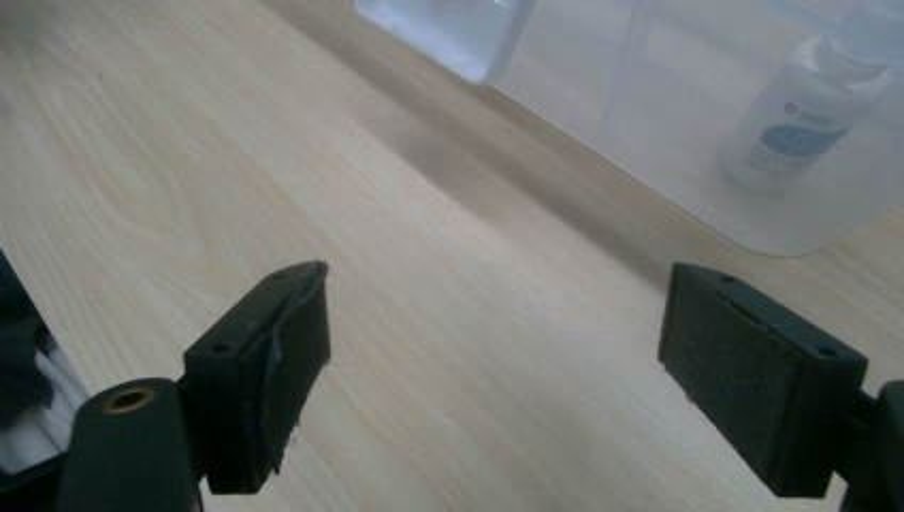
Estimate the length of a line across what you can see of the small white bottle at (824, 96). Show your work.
Physical size ≈ 3.0 cm
Endpoints: (789, 57), (852, 127)
Size in the image = √((852 - 789)² + (127 - 57)²) = 94 px
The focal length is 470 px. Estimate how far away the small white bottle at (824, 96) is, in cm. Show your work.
Distance = focal length × physical size / size in the image = 470 × 3.0 / 94 = 15.0 cm
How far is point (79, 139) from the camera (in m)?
0.234
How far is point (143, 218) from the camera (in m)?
0.209
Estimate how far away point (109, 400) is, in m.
0.063
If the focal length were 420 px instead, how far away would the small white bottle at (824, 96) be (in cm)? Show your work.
Distance = focal length × physical size / size in the image = 420 × 3.0 / 94 = 13.4 cm
